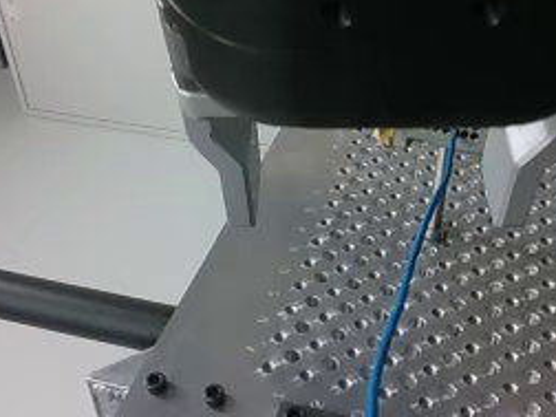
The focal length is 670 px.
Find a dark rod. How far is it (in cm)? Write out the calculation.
Position in the image: (76, 312)
Opposite edges: (1, 318), (10, 275)
Span in pixels = sqrt((10 - 1)^2 + (318 - 275)^2) = 44 px
True span ≈ 2.7 cm
Depth = focal length * true span / span in pixels = 670 * 2.7 / 44 = 41.1 cm
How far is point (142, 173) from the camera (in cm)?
165.7
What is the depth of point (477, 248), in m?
0.425
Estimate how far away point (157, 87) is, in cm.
169.0
